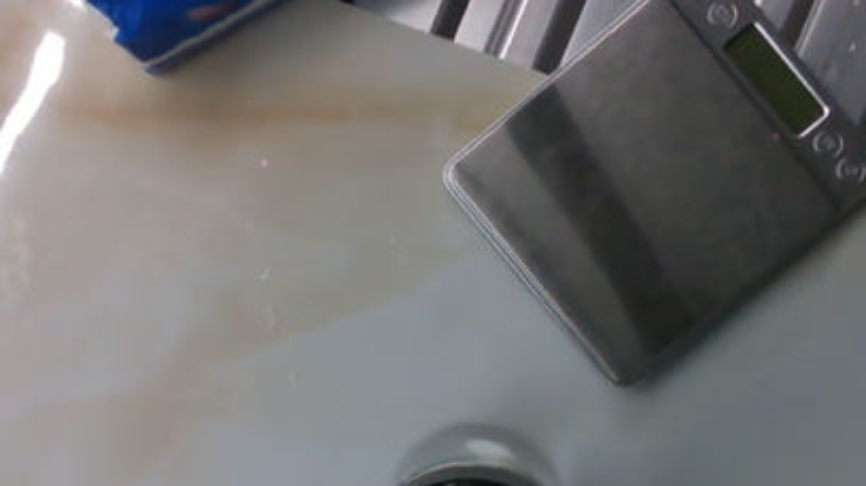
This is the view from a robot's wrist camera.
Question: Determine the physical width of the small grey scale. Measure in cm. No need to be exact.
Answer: 12 cm

